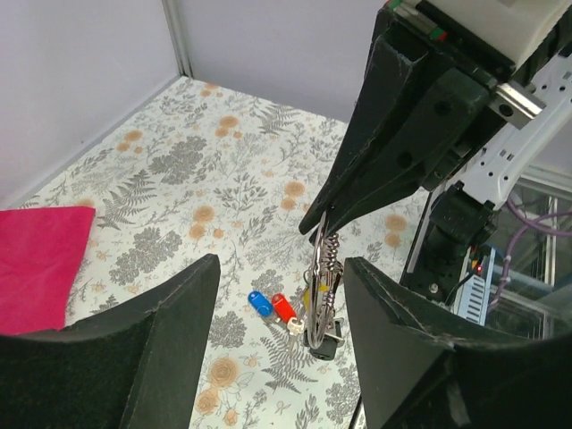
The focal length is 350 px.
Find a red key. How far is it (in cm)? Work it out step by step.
Pixel: (281, 304)
Opposite edges: (273, 296), (290, 318)
Apparent size = √((290 − 273)² + (318 − 296)²) = 28 px
Physical size ≈ 4.1 cm
Distance from the camera = focal length × physical size / apparent size = 350 × 4.1 / 28 = 51.2 cm
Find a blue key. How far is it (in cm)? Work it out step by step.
Pixel: (256, 299)
Opposite edges: (249, 293), (270, 314)
Apparent size = √((270 − 249)² + (314 − 293)²) = 30 px
Physical size ≈ 4.7 cm
Distance from the camera = focal length × physical size / apparent size = 350 × 4.7 / 30 = 54.8 cm
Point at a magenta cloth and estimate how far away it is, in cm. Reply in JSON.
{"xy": [42, 240], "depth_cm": 59.3}
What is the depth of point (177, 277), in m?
0.111
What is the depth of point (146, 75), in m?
0.883
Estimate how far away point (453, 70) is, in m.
0.138
